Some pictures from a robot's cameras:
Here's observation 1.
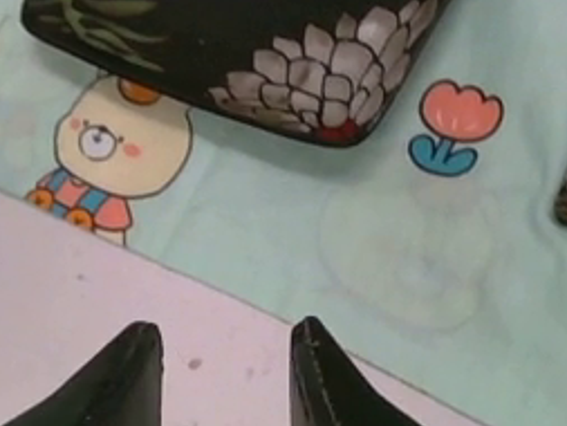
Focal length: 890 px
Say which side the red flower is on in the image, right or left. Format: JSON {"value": "right"}
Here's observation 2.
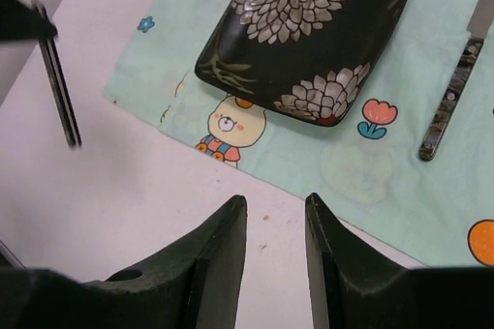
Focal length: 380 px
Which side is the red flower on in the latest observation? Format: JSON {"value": "right"}
